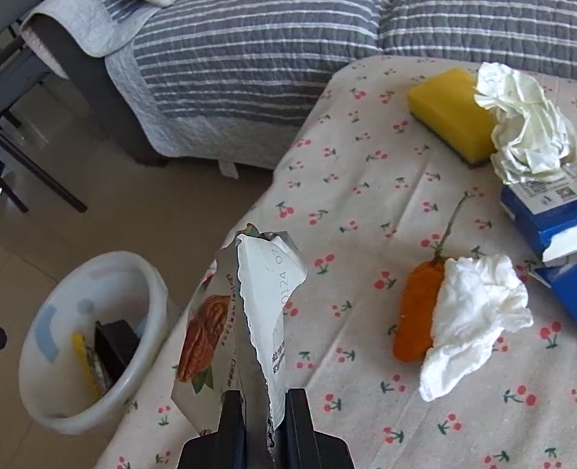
How far from the camera would you say point (x=320, y=7) is? A rough figure will do. Reply in plain English.
About 46 cm from the camera.

distance camera point (x=474, y=178)
A rough figure will do. Reply in plain English.
Close to 28 cm.

Say whether point (x=427, y=90) is located less than 20 cm from the camera that shot this.
no

Is point (x=109, y=403) more remote from the camera than point (x=83, y=312)?
no

How far apart, point to point, are point (x=320, y=7) and point (x=490, y=314)? A rough figure will do. Reply in plain English.
~43 cm

Tell which is farther away: point (x=247, y=18) or point (x=490, y=314). Reply in plain English.
Point (x=247, y=18) sits farther back.

